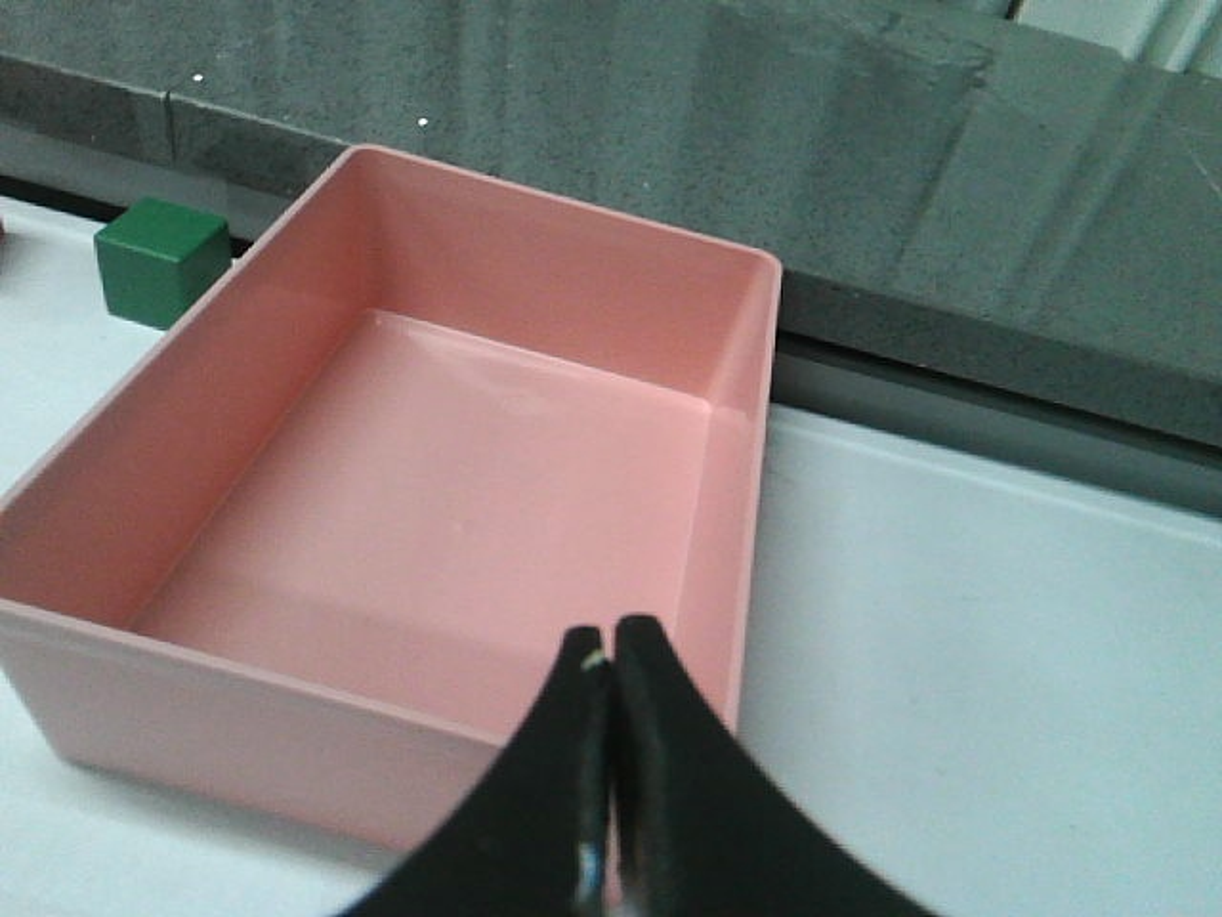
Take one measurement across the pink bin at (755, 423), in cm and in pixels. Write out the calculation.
Real span ≈ 23.9 cm
Edges: (84, 417), (749, 599)
Apparent span = √((749 - 84)² + (599 - 417)²) = 689 px
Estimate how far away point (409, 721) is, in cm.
26.8
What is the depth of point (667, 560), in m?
0.461
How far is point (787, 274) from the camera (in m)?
0.514
